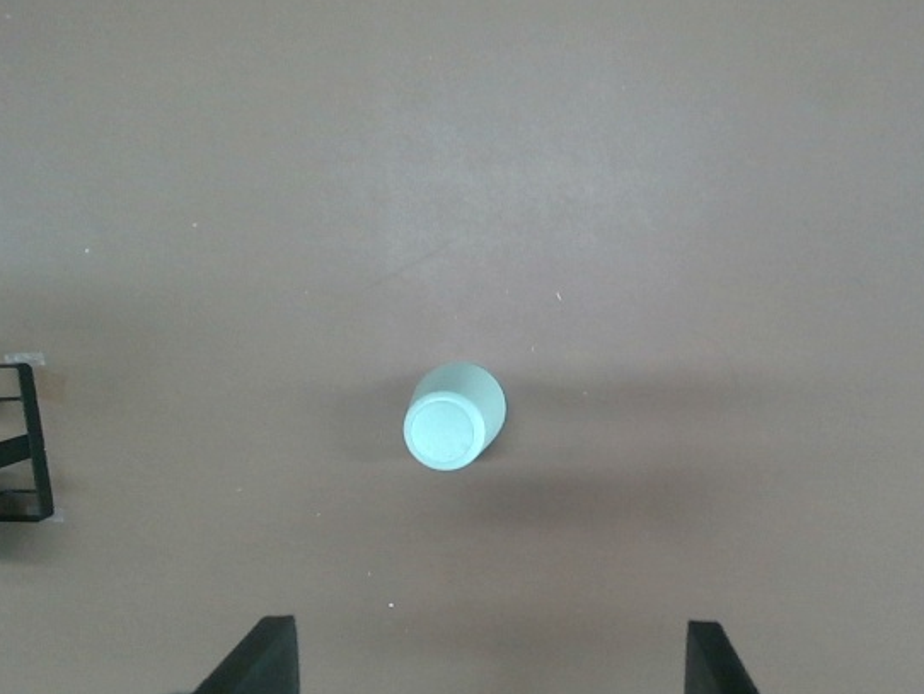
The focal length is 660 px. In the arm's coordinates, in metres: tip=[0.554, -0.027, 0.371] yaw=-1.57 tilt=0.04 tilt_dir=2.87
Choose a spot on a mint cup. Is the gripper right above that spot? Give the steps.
Mint cup: at (454, 418)
Where the gripper would land: (529, 400)
Offset right in the picture ≈ -0.049 m
Offset up in the picture ≈ 0.002 m
Picture right, in the arm's axes = (cos(yaw), sin(yaw)) = (cos(-1.57), sin(-1.57)) = (0.001, -1.000)
Picture up, in the arm's axes = (-sin(yaw), cos(yaw)) = (1.000, 0.001)
Move = offset right * picture right + offset up * picture up = -0.049 * (0.001, -1.000) + 0.002 * (1.000, 0.001) = (0.002, 0.049) m
Goal = tip + move = (0.554, -0.027) + (0.002, 0.049) = (0.556, 0.022) m
Length of the move = sqrt(0.002^2 + 0.049^2) = 0.049 m
Lined up (within 0.02 m)? 0.049 >= 0.02, so no
